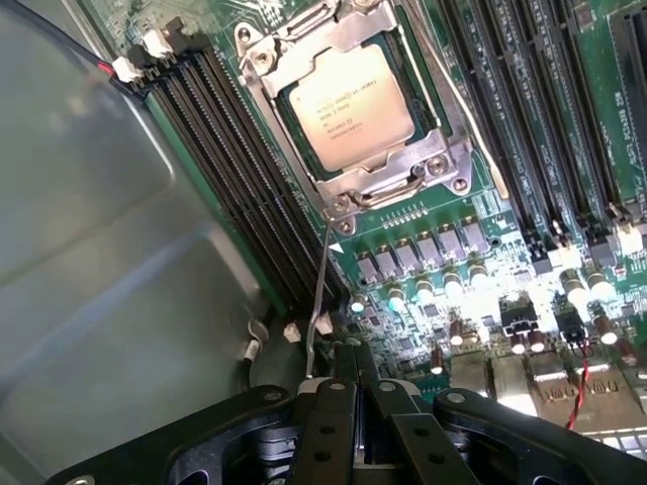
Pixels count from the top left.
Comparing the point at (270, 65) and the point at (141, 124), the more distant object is the point at (141, 124).
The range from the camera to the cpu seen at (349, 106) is 6.3 inches.
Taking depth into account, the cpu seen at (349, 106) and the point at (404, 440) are 5.0 inches apart.
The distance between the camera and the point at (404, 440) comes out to 3.1 inches.
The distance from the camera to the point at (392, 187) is 6.9 inches.
